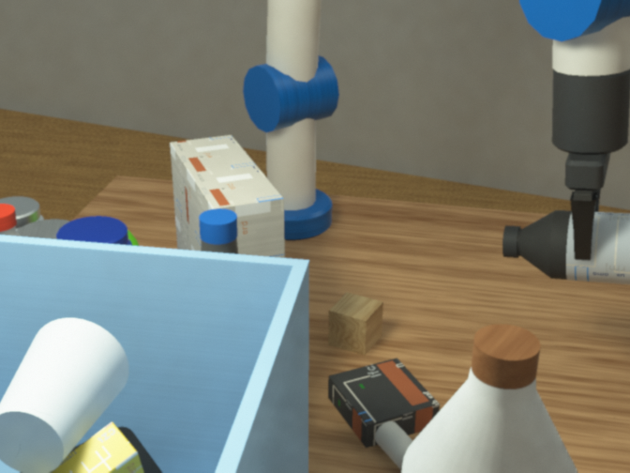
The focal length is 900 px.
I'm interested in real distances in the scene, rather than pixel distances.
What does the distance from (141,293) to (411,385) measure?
292 mm

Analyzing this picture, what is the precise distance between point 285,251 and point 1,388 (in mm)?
468

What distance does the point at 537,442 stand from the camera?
416 mm

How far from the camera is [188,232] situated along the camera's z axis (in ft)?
2.88

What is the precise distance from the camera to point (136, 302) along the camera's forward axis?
0.70 meters

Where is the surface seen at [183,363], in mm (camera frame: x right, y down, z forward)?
(-105, 102, 723)

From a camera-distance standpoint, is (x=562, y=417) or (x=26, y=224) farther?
(x=26, y=224)

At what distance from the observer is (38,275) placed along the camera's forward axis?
0.71 metres

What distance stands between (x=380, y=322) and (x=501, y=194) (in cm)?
202.1

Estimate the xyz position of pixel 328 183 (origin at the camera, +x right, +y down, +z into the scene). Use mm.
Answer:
(45, -174, 2979)

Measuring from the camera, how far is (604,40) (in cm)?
72.2

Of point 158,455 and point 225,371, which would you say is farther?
point 158,455

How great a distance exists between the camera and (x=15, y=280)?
0.71 metres

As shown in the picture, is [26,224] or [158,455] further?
[26,224]

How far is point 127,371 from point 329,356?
363mm

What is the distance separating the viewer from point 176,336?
0.71 m

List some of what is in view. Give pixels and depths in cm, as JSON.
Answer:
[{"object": "cup", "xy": [57, 394], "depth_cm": 55.4}, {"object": "bottle", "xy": [612, 248], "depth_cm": 78.9}, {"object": "box", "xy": [382, 399], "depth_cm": 83.8}]

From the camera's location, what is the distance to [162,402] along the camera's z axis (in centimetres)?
74.4
